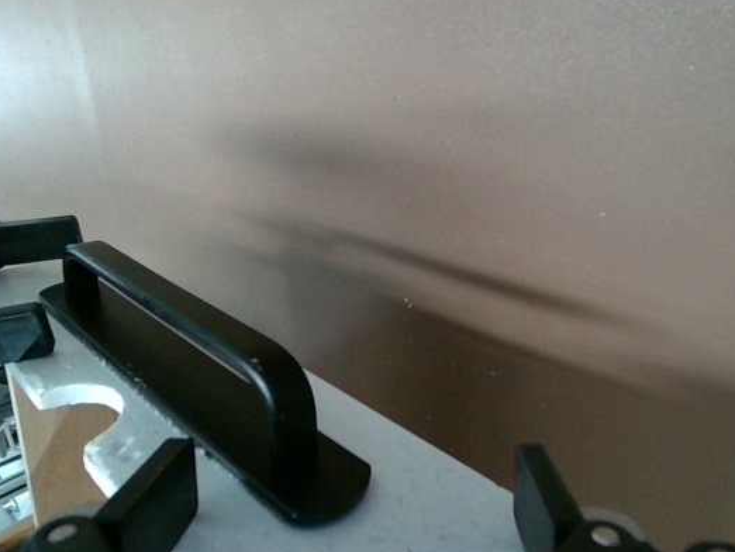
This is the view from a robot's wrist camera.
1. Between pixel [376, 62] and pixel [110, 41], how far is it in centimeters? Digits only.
32.4
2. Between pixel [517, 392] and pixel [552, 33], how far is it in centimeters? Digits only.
16.8
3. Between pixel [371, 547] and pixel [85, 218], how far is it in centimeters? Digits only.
62.9
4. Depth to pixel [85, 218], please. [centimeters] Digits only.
65.8
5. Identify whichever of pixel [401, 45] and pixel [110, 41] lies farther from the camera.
pixel [110, 41]
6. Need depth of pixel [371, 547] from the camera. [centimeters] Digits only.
14.3
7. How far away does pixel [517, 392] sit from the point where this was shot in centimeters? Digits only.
27.3
